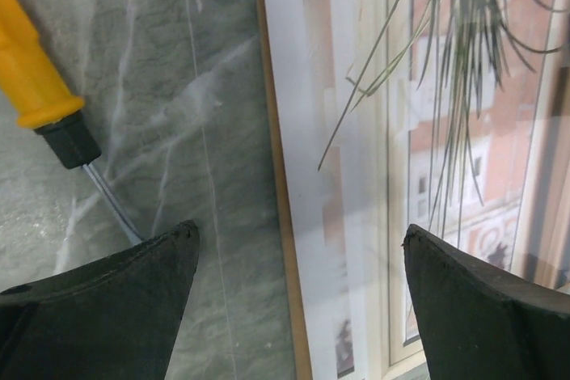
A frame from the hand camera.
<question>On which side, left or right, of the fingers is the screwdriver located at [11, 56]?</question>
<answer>left</answer>
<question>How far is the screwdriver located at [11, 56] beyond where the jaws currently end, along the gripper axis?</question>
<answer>0.9 centimeters</answer>
